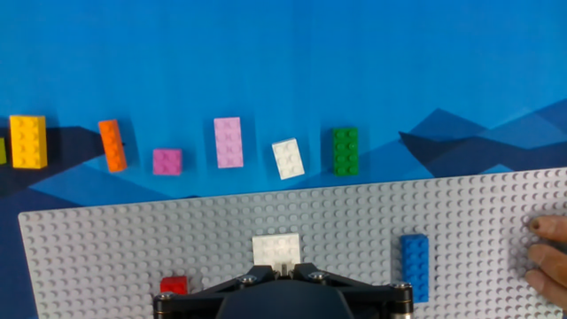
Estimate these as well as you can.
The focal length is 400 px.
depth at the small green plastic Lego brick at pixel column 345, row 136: 26 cm
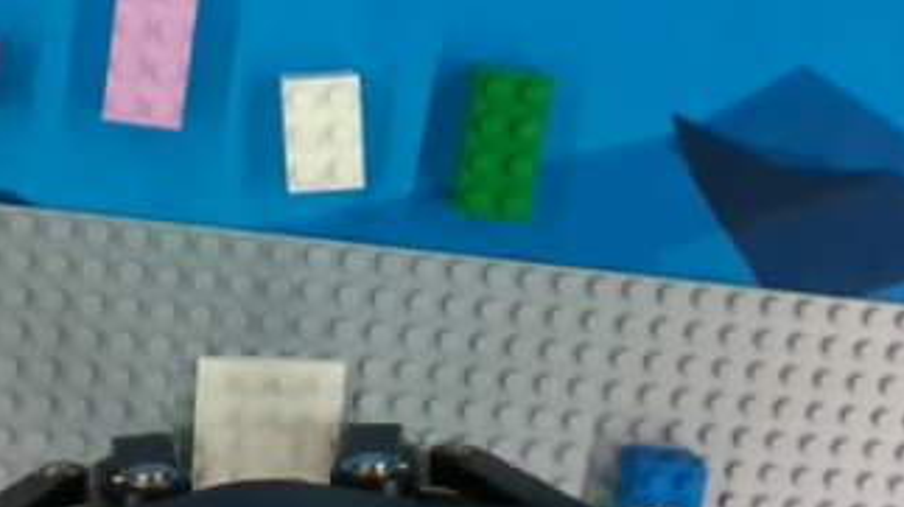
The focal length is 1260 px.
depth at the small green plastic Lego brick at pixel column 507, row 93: 26 cm
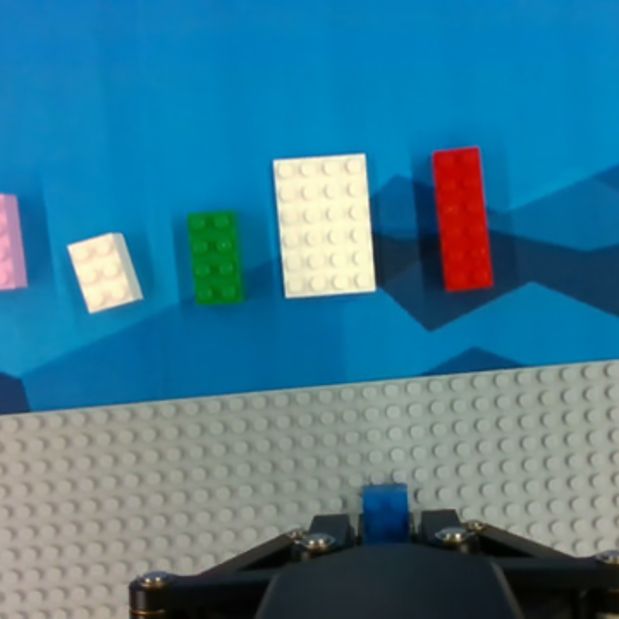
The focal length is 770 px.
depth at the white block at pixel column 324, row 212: 27 cm
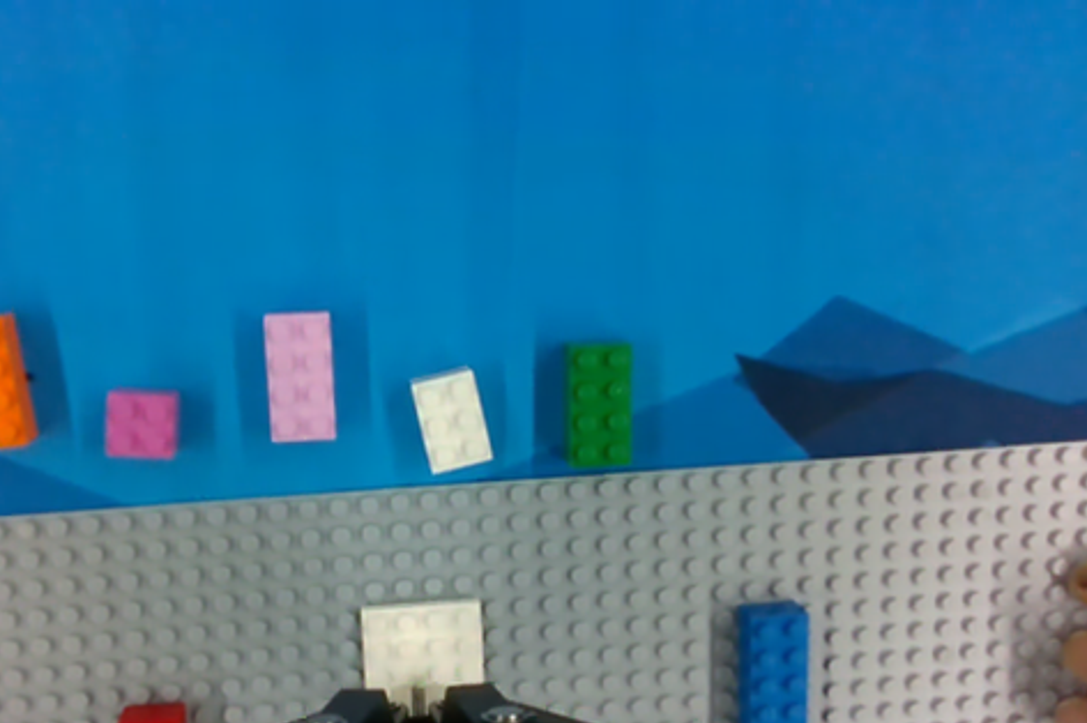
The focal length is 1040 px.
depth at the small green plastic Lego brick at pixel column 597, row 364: 26 cm
